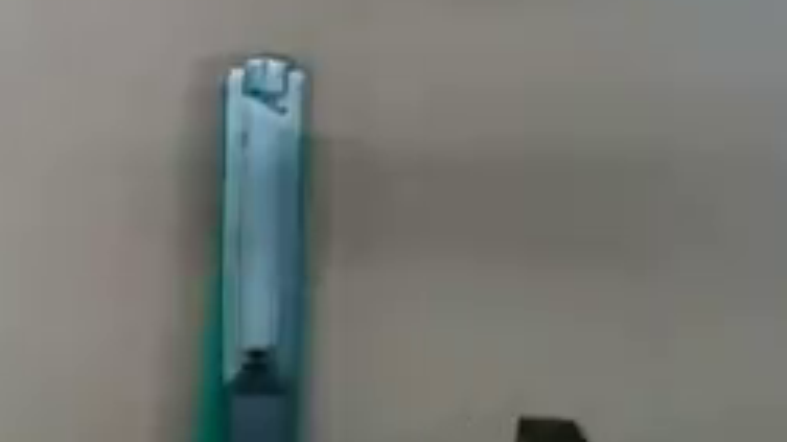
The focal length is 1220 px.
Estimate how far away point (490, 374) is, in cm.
40.2
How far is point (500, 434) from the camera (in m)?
0.405
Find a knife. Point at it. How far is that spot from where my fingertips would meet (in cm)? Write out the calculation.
Where the fingertips would meet: pixel (163, 437), depth ≈ 15.6 cm
Knife: pixel (255, 315), depth ≈ 38.6 cm
Ahead = object depth − fingertip depth = 38.6 − 15.6 = 23.0 cm
Right of the fingertips ≈ 1.7 cm
Down from the fingertips ≈ 3.6 cm
Straight-line distance = √(ahead² + right² + down²) = √(23.0² + 1.7² + 3.6²) = 23.3 cm
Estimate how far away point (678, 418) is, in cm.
40.6
